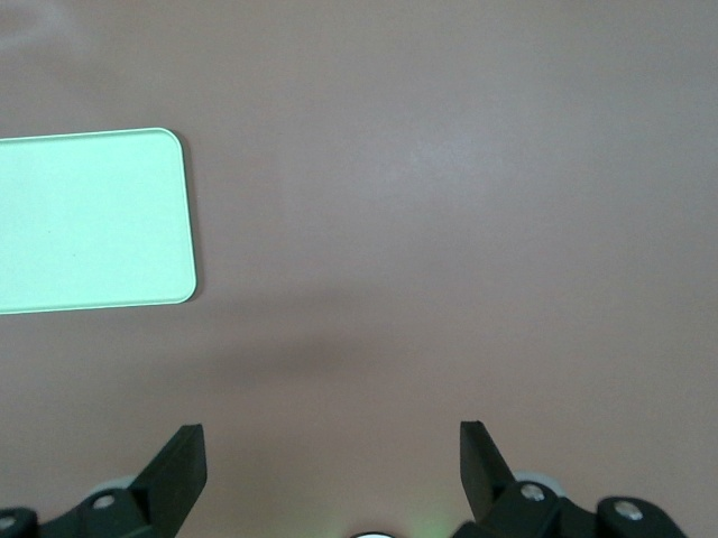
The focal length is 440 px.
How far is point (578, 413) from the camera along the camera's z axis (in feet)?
2.270

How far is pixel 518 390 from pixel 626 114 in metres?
0.447

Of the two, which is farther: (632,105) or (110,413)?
(110,413)

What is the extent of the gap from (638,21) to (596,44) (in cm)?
6.5

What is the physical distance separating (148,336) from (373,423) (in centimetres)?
38.4

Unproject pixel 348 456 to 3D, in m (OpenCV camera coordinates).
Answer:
(-0.022, 0.304, 0.707)

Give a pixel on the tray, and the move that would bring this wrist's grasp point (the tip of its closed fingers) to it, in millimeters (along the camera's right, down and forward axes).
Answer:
[90,219], offset (-406, -139, 498)

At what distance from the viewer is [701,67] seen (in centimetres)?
62.4

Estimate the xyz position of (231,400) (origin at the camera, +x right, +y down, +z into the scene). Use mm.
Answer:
(-210, 210, 699)

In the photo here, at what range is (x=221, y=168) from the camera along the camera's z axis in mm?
654

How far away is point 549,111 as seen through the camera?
63.6 centimetres

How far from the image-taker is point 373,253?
666 millimetres

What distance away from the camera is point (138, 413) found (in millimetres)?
704

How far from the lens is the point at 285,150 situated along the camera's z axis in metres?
0.649

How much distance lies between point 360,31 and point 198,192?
1.108 feet

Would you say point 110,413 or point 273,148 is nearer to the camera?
point 273,148

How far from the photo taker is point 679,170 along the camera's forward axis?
2.108ft

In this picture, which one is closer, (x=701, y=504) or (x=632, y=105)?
(x=632, y=105)
